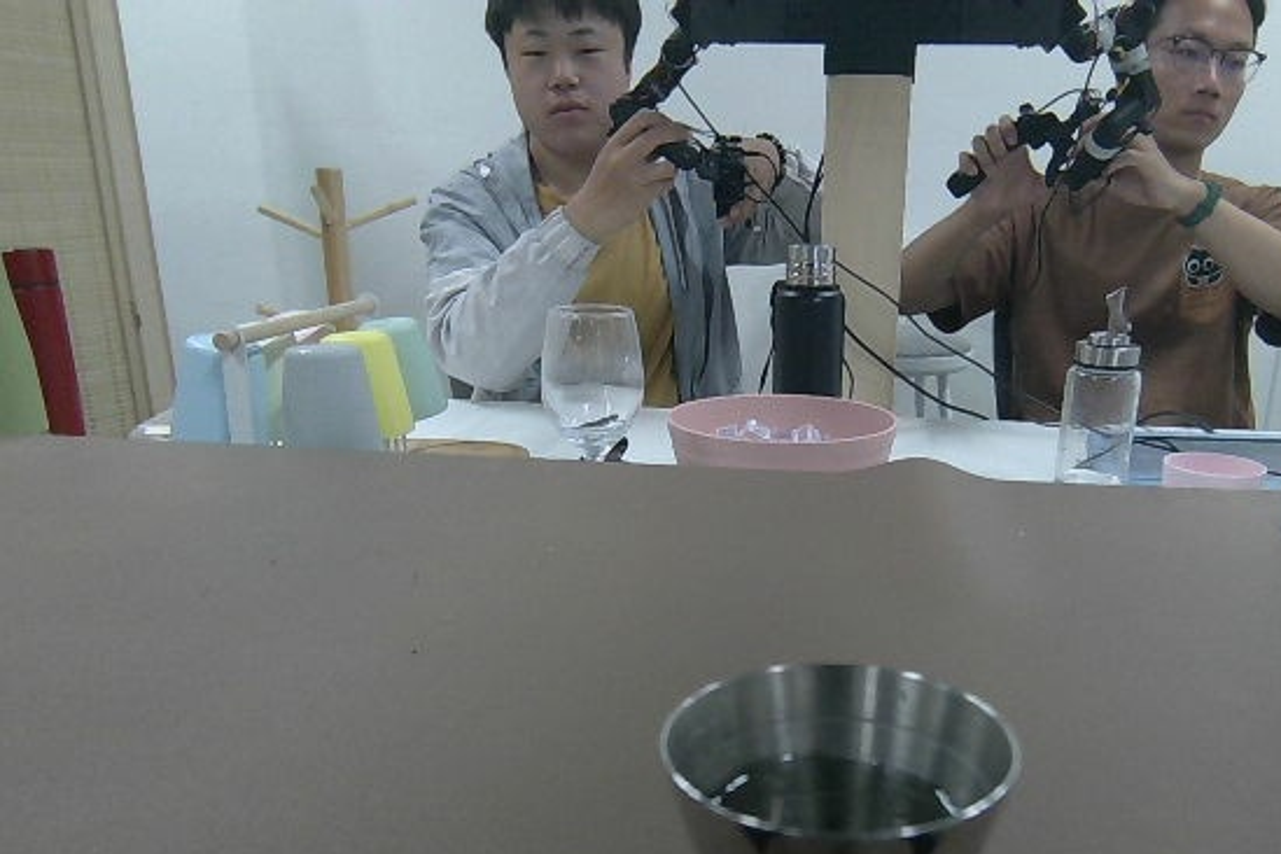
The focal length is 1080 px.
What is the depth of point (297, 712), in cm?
39.6
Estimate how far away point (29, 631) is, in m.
0.46
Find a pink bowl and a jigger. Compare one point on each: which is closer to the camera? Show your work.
Pink bowl: at (836, 453), depth ≈ 83.7 cm
Jigger: at (843, 787), depth ≈ 16.4 cm
Compare the depths: 16.4 < 83.7
Closer to the camera: jigger
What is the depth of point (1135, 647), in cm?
46.1
